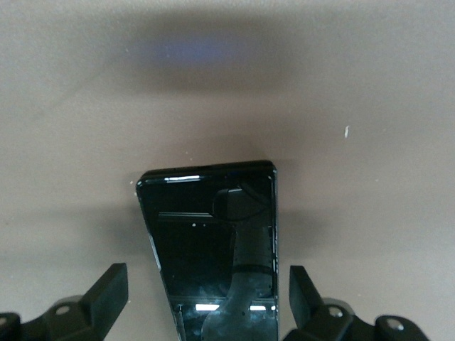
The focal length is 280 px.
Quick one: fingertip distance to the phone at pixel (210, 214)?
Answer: 0.041 m
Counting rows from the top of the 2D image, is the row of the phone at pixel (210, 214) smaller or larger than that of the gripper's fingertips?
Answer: smaller
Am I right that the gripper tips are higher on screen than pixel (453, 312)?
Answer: yes
